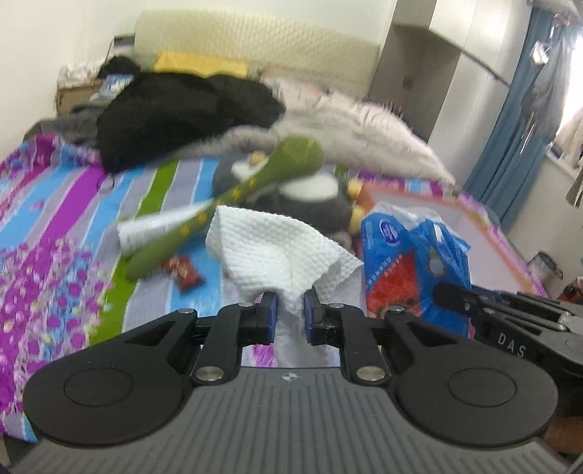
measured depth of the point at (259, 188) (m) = 0.50
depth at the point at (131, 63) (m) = 1.34
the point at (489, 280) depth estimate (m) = 0.48
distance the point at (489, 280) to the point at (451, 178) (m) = 0.75
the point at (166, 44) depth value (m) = 1.42
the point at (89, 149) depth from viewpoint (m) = 0.60
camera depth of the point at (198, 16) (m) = 1.35
